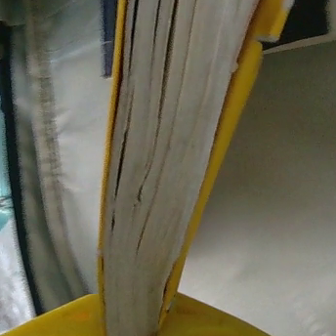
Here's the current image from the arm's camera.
hand move to the yellow book @ (x=174, y=130) (mm; count right and down and forward as positive):
(7, -52, -13)
